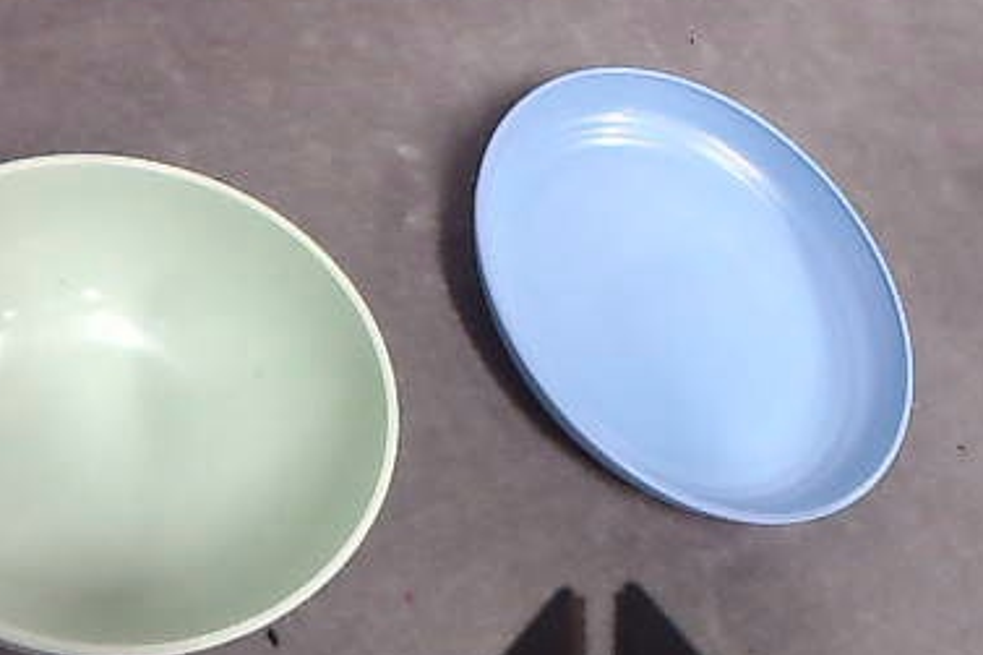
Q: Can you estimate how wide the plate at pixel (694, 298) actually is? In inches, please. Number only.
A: 7.8
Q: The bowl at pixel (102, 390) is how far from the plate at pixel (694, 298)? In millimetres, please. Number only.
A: 230
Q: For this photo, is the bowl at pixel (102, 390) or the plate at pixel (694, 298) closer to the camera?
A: bowl
